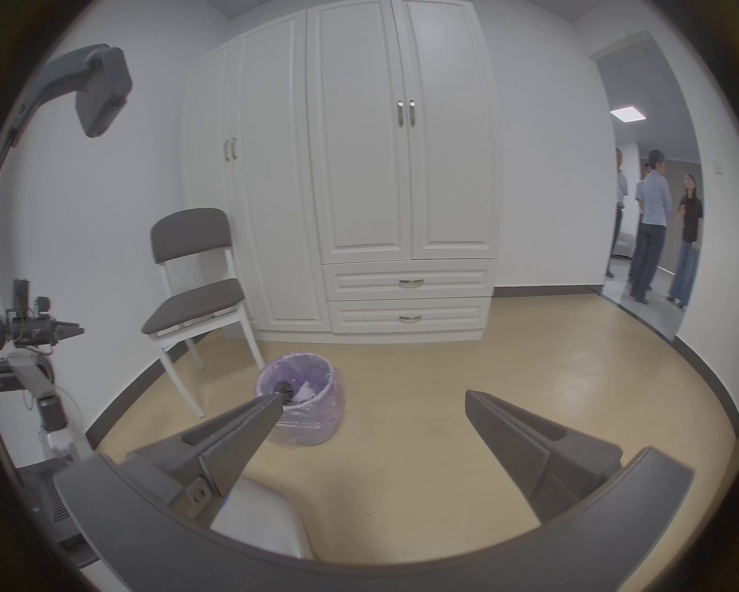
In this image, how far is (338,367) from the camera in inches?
35.48

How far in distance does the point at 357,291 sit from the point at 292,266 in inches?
12.97

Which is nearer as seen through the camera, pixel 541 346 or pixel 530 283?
pixel 541 346

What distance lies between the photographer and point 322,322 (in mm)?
1009

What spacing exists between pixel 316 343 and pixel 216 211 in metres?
0.85

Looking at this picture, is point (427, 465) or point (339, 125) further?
point (339, 125)

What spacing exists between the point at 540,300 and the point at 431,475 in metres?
1.59

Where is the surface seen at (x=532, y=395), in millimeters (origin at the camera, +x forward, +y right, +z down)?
(613, 661, 396)

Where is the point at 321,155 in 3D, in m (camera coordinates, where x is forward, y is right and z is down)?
(0.693, -0.191, -0.569)

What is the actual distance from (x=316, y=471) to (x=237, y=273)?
967mm

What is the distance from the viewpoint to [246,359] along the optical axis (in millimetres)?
949

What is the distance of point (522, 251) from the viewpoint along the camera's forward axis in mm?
1268

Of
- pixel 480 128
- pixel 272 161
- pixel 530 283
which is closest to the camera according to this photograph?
pixel 480 128

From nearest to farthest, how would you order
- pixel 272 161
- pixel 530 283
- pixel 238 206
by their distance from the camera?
pixel 272 161 → pixel 238 206 → pixel 530 283

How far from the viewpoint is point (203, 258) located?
0.92 m

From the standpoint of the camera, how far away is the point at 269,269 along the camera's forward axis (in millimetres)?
915

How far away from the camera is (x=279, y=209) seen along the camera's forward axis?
79.5 centimetres

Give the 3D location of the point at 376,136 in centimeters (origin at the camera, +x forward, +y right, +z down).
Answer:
(64.7, 2.9, -62.1)

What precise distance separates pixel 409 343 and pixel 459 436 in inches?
21.11

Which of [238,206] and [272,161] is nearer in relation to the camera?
[272,161]

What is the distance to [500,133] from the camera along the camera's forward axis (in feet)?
1.89

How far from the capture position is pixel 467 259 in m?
0.81

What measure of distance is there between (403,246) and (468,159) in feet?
1.47
